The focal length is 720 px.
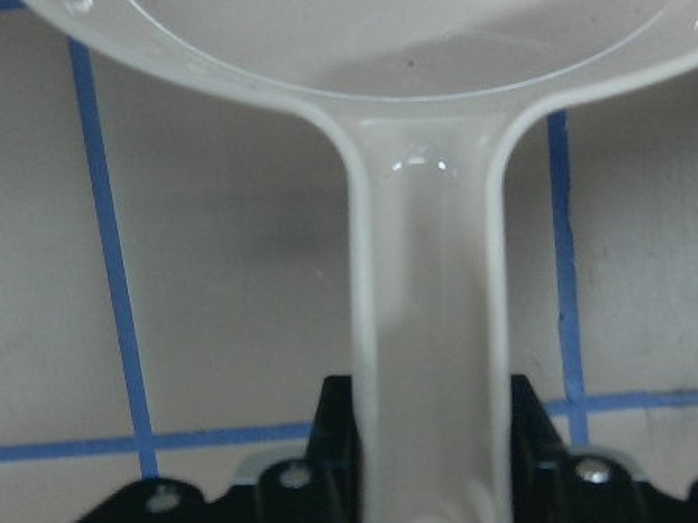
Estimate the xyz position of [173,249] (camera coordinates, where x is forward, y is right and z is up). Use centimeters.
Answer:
(39.1, -9.4, 0.6)

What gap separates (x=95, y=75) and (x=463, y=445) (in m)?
0.322

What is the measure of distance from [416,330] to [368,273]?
0.59 inches

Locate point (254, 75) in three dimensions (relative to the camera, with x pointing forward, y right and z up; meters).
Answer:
(0.203, -0.026, 0.052)

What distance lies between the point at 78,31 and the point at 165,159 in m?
0.236

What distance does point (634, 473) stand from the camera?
106 mm

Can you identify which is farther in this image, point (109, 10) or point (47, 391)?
point (47, 391)

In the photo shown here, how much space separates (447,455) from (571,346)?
261mm

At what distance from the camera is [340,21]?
0.210 meters

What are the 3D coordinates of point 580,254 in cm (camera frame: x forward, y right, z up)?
(37.9, 12.2, 0.4)

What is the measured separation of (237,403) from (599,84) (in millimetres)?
292

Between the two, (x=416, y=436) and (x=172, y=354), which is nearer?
(x=416, y=436)

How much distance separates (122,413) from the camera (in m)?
0.399

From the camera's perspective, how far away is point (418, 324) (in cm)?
14.4

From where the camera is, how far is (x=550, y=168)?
37.6 centimetres

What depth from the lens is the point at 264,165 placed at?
38.5cm

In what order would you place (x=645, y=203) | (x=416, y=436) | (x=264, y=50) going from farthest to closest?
1. (x=645, y=203)
2. (x=264, y=50)
3. (x=416, y=436)

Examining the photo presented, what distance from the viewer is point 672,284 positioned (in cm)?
37.6

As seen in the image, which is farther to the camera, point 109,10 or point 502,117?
point 109,10

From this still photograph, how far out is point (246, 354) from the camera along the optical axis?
39.2 centimetres

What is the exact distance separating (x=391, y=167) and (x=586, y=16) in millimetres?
90

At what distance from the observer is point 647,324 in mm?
378

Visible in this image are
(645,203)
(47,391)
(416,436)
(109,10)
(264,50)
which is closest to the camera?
(416,436)
